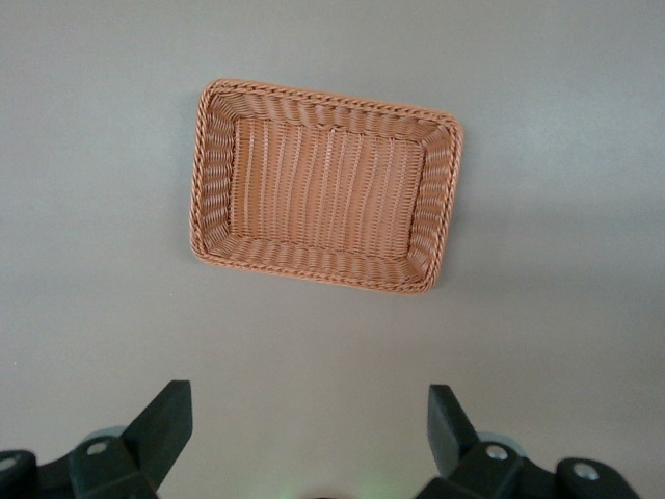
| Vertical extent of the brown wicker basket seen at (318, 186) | 0.06 meters. |
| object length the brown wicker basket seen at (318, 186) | 0.34 meters. |
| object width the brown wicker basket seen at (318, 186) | 0.24 meters. |
